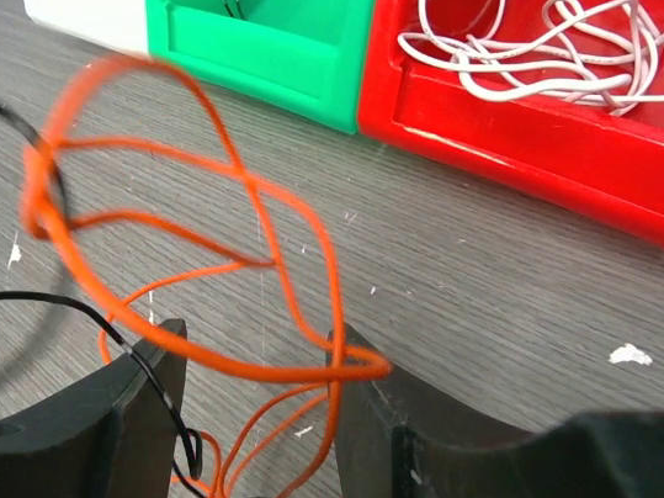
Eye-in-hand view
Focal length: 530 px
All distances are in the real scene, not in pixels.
Between the spot at (477, 210) and the spot at (272, 456), the distance is 11.7 cm.
The spot at (386, 77) appears at a camera distance of 18.3 cm.
The z-distance from the camera to the spot at (477, 210) is 20.6 cm.
Between the spot at (386, 77) and the spot at (42, 44), the distance is 27.9 cm.
